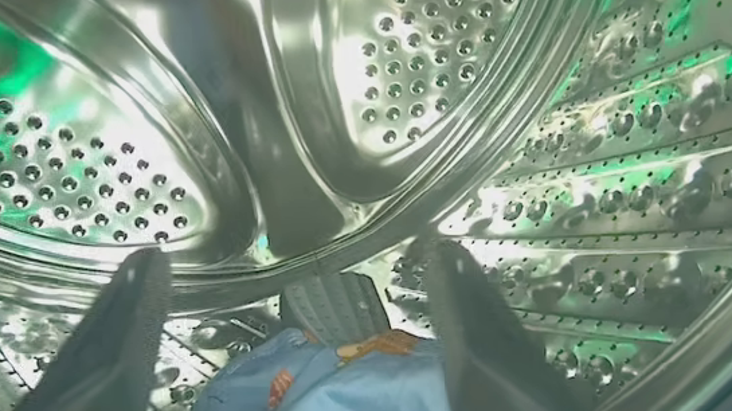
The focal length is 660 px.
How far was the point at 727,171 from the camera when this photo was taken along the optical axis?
0.941ft

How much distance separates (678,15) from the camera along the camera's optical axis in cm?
32.0

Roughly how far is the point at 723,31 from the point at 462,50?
0.473 ft

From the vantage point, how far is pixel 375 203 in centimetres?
43.8

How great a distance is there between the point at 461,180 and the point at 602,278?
0.414ft

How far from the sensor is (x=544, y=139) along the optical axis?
39.2 centimetres

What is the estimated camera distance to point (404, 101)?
0.405m

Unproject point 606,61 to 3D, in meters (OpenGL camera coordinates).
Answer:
(0.129, 0.078, -0.361)

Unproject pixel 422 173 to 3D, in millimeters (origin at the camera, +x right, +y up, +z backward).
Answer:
(35, 21, -429)

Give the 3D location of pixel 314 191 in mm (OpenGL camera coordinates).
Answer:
(-33, 9, -419)

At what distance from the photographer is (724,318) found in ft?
0.568

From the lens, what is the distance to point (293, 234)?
0.432 metres

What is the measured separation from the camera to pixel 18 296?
0.372 m

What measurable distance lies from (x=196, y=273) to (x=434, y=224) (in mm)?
157

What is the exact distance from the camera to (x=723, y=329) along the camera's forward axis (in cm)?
17.2
